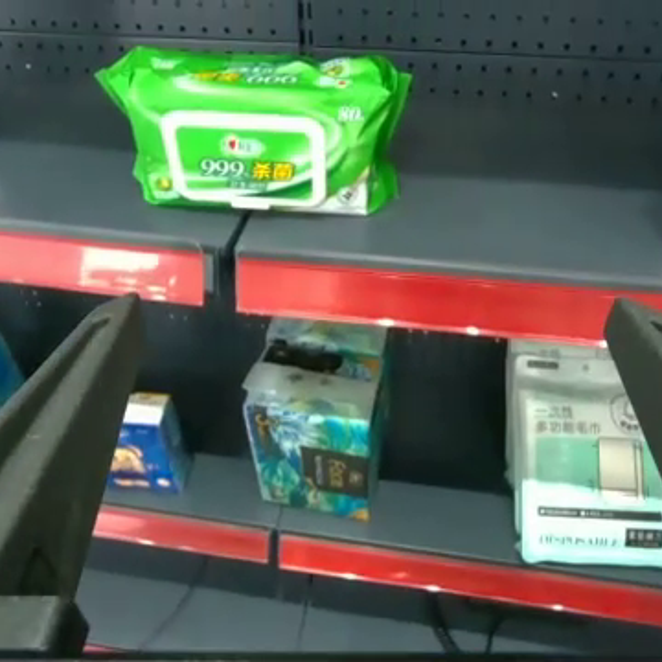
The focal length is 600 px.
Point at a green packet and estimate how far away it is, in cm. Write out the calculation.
Position in the image: (263, 129)
Edge pixels: (132, 125), (390, 137)
Size in pixels = √((390 - 132)² + (137 - 125)²) = 258 px
Actual size ≈ 18.3 cm
Distance from the camera = focal length × actual size / size in pixels = 600 × 18.3 / 258 = 42.6 cm
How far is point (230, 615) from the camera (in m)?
0.94
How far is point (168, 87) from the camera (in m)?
0.41
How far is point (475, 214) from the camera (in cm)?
47.1
